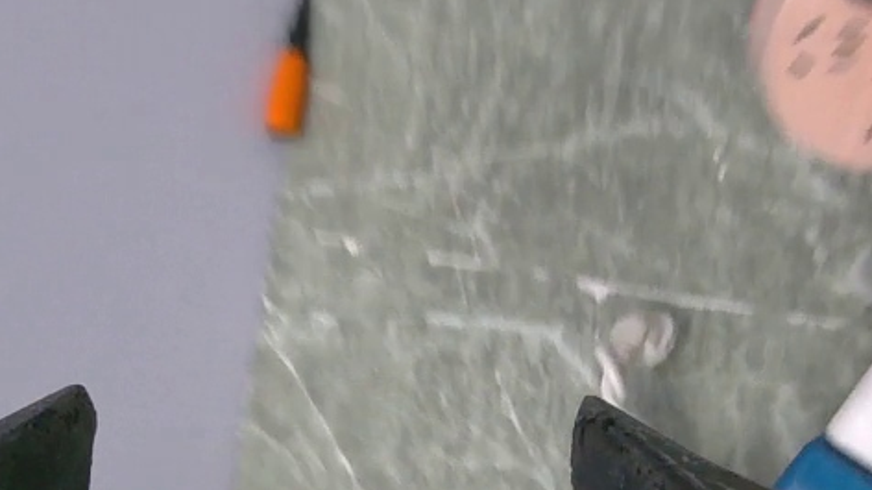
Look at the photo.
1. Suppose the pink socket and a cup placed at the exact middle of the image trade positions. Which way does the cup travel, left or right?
right
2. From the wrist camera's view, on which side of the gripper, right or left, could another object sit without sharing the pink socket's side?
left
